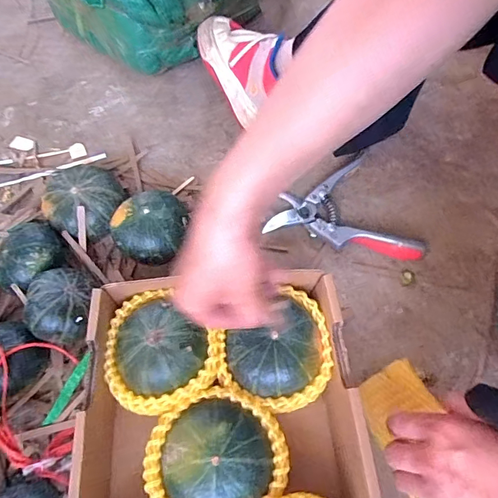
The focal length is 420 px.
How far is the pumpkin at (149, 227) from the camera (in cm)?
46.9
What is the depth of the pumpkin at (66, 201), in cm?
49.3
